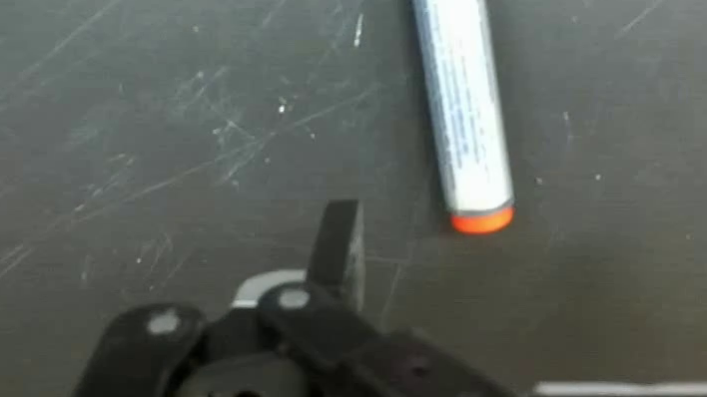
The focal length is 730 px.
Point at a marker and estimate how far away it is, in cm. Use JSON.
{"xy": [454, 33], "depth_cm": 18.9}
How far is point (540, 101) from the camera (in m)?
0.21
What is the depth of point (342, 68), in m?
0.20
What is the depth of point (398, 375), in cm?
9.0
